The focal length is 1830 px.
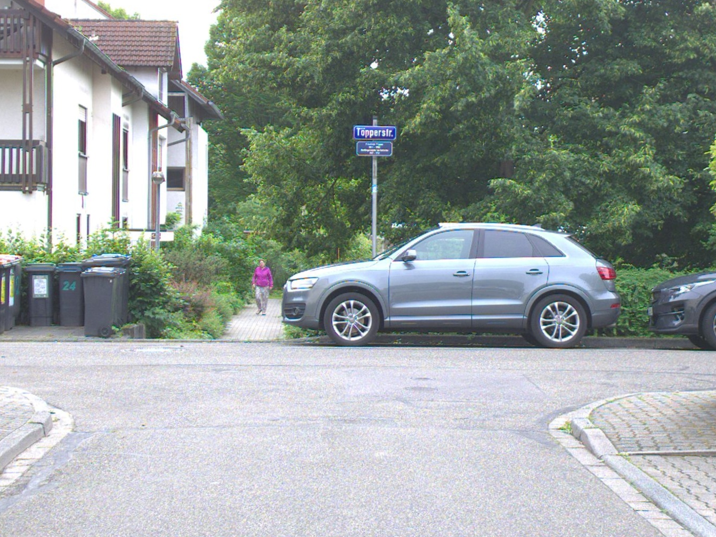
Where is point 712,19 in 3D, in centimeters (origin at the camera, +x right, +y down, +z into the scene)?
(535, -373, 2753)

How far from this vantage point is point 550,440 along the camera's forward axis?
13.3 metres

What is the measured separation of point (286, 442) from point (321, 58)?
15.2 meters

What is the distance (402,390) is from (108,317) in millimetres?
8948

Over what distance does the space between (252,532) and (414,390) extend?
8.29 meters

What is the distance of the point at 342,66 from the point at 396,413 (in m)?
12.4

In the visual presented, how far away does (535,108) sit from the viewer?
2490 cm

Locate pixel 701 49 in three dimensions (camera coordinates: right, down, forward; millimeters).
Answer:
(5120, -3232, 27196)

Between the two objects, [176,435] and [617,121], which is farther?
[617,121]

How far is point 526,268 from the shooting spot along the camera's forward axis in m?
22.9

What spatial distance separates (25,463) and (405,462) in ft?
8.13

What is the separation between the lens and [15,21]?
40.4 metres

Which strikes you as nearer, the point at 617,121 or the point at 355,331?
the point at 355,331

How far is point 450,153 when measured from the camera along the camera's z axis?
2862 cm

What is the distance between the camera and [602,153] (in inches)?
1213

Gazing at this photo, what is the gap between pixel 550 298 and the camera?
2280cm

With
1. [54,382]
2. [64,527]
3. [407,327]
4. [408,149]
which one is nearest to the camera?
[64,527]

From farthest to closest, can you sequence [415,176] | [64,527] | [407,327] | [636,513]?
[415,176] > [407,327] > [636,513] > [64,527]

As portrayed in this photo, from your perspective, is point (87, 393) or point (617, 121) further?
point (617, 121)

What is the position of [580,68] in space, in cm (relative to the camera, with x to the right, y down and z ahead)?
(349, -311, 2862)

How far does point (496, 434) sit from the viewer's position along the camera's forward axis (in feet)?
44.9

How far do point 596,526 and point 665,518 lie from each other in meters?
0.64

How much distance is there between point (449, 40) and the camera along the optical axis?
29.4 meters
